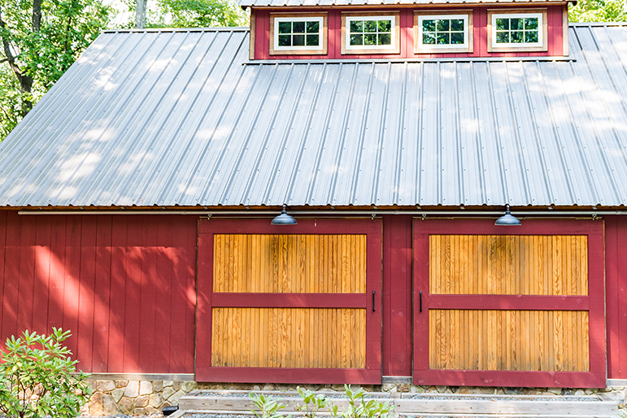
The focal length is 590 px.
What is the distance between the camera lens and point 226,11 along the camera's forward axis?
65.8 ft

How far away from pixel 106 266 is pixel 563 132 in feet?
21.0

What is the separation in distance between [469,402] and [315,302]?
226 cm

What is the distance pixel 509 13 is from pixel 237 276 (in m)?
6.40

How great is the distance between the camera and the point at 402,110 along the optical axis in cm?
870

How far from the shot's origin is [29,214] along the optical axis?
837 centimetres

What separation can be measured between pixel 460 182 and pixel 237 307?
3.28m

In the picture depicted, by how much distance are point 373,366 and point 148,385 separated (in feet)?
9.58

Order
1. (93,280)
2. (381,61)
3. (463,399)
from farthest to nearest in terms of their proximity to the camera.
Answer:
(381,61) > (93,280) > (463,399)

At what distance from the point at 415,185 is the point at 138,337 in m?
4.08

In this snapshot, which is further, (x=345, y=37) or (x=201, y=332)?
(x=345, y=37)

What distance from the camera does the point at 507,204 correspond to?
6.73 metres

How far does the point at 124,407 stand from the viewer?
7.96 m

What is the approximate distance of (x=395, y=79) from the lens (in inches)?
374

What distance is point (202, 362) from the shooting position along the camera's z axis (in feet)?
25.5

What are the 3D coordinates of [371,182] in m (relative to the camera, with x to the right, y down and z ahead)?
(0.75, -0.34, 7.41)

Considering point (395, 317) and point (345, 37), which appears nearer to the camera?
point (395, 317)

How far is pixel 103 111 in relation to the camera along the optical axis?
9493 mm

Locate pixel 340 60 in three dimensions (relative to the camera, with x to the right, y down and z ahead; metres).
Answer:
(0.49, -2.57, 10.17)

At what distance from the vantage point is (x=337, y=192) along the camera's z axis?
732 cm

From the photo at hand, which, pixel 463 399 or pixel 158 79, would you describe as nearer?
pixel 463 399

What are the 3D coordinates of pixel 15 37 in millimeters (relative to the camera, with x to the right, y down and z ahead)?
(-7845, -4600, 16876)

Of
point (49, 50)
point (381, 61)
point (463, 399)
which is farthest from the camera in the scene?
point (49, 50)
